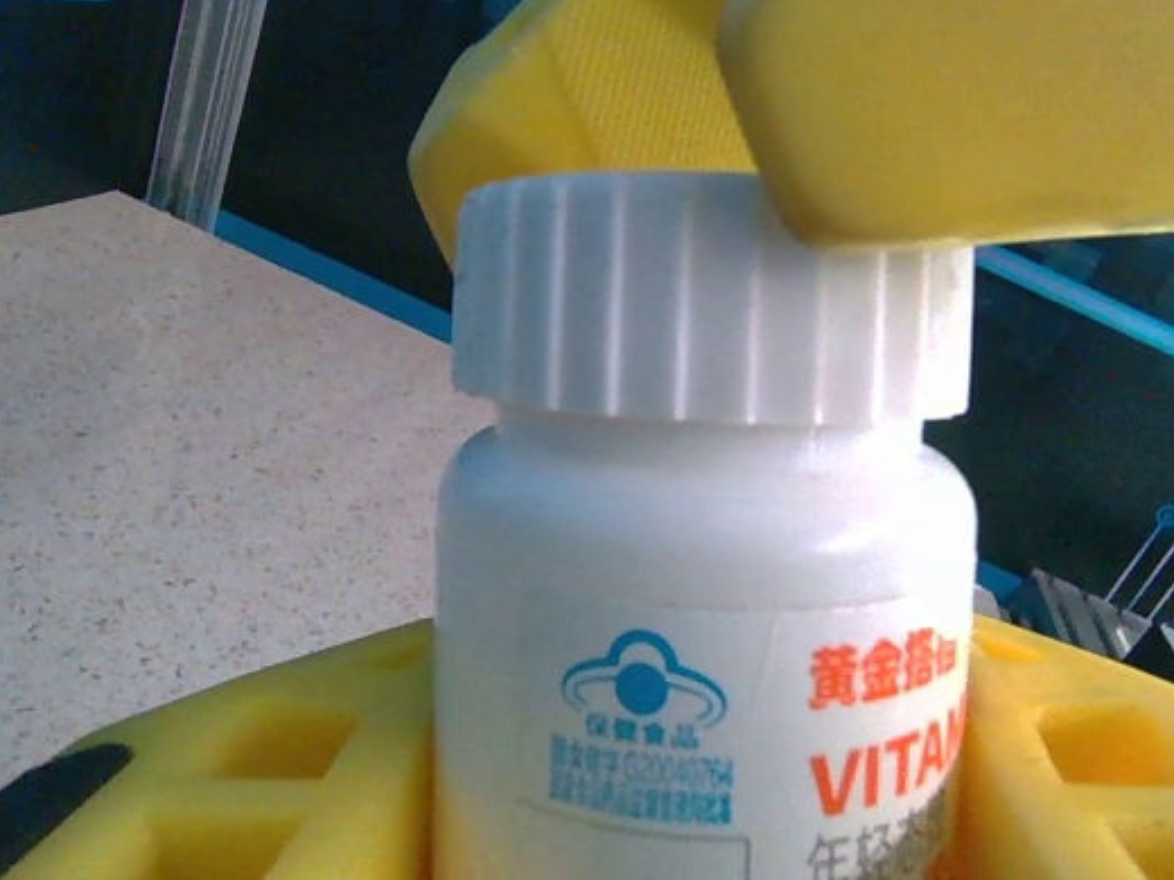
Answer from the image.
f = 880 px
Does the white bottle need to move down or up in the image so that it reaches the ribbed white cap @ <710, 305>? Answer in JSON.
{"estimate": "up"}
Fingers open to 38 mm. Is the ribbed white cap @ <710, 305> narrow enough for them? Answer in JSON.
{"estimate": true}
